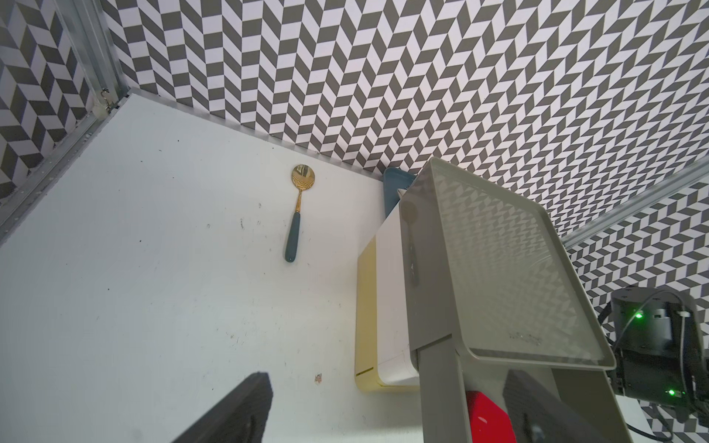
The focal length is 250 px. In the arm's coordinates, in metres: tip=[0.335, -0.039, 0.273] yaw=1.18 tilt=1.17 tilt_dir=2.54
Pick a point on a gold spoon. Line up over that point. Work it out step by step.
Gold spoon: pixel (297, 215)
Where the gripper would land: (276, 416)
Error right in the picture: about -0.029 m (measured in the arm's xy plane; from this camera angle, the point appears right of the landing spot)
Error up in the picture: about 0.263 m
Picture right, in the arm's axes = (cos(yaw), sin(yaw)) = (cos(1.18), sin(1.18)) = (0.381, 0.925)
Picture up, in the arm's axes = (-sin(yaw), cos(yaw)) = (-0.925, 0.381)
Move = error right * picture right + error up * picture up = -0.029 * (0.381, 0.925) + 0.263 * (-0.925, 0.381) = (-0.254, 0.073) m
New position = tip + move = (0.335, -0.039) + (-0.254, 0.073) = (0.081, 0.034) m
Distance to move = sqrt((-0.254)^2 + 0.073^2) = 0.264 m
Lined up before the move (within 0.02 m)? 0.264 >= 0.02, so no
